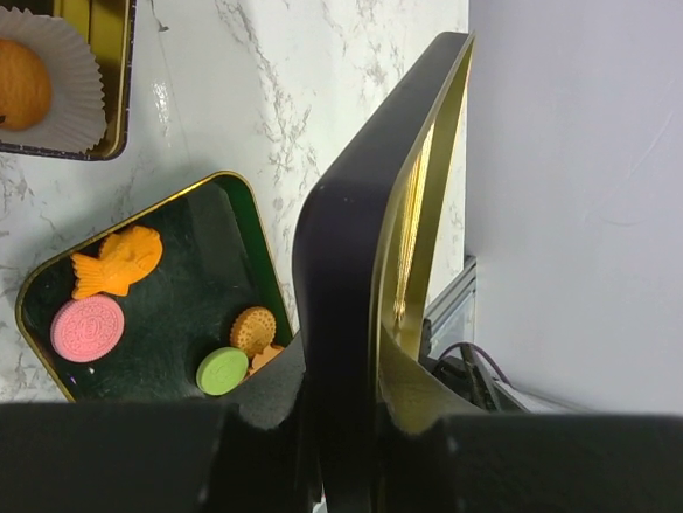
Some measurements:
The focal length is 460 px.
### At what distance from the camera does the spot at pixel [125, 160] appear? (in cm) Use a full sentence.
Looking through the camera, the spot at pixel [125, 160] is about 30.2 cm away.

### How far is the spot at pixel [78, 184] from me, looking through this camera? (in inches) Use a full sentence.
The spot at pixel [78, 184] lies at roughly 11.1 in from the camera.

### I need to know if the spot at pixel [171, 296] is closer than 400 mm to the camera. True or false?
true

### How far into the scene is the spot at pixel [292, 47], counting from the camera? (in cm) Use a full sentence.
Measured from the camera, the spot at pixel [292, 47] is 40.0 cm away.

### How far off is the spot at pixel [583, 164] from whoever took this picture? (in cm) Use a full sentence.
In camera coordinates, the spot at pixel [583, 164] has a depth of 69.6 cm.

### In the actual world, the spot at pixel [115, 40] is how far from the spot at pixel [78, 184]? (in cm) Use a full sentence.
The 3D distance between the spot at pixel [115, 40] and the spot at pixel [78, 184] comes to 9.0 cm.

